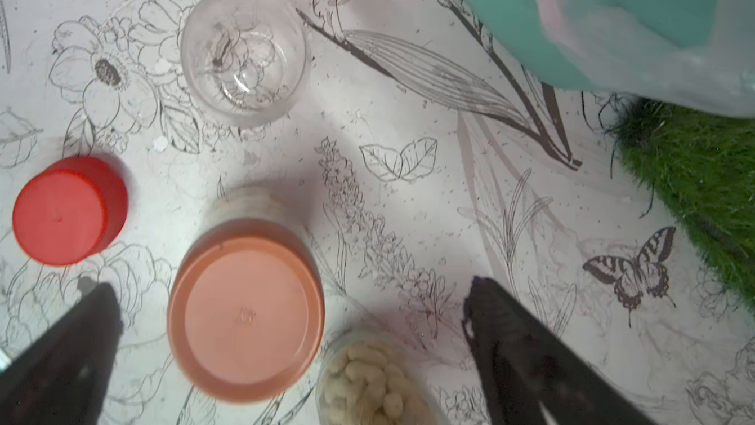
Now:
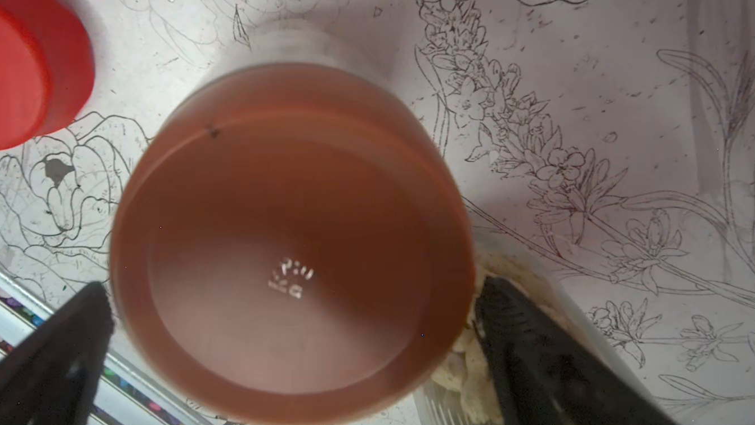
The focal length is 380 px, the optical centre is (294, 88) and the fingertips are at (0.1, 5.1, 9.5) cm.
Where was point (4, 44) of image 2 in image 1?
[85, 200]
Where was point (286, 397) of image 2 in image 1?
[241, 385]
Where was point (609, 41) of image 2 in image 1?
[430, 202]
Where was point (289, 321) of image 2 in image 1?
[245, 343]
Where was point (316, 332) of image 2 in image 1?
[257, 348]
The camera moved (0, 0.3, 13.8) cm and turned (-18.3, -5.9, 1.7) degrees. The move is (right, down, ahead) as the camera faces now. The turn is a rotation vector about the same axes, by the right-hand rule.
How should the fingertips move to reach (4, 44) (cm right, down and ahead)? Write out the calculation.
In image 1: (85, 200)
Lens distortion: small
Corrected for the turn = (85, 200) rotated by (18.3, 5.9, -1.7) degrees = (142, 78)
Parallax in x = 142 - 4 = 138 px
Pixels from centre = 142 - 294 = -152 px
Depth = (focal length · move right - pixels from centre · move ahead) / parallax = (380 · 0 - (-152) · 13.8) / 138 = (0 - (-2097.6)) / 138 = 2097.6 / 138 = 15.2 cm
Right of the camera ≈ -11.6 cm
Down from the camera ≈ -1.6 cm
From the fingertips = (right, down, depth) - fingertips = (-11.6, -1.6, 15.2) - (0.1, 5.1, 9.5) = (-11.7, -6.7, 5.7) cm
Between the fingers? no
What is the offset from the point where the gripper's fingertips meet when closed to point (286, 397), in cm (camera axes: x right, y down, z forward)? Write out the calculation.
In image 1: (241, 385)
Lens distortion: small, but non-square pixels can throw off triangulation
Depth ≈ 9.2 cm
Right of the camera ≈ -0.2 cm
Down from the camera ≈ 7.0 cm
From the fingertips = (right, down, depth) - fingertips = (-0.2, 7.0, 9.2) - (0.1, 5.1, 9.5) = (-0.3, 1.9, -0.3) cm
Between the fingers? maybe
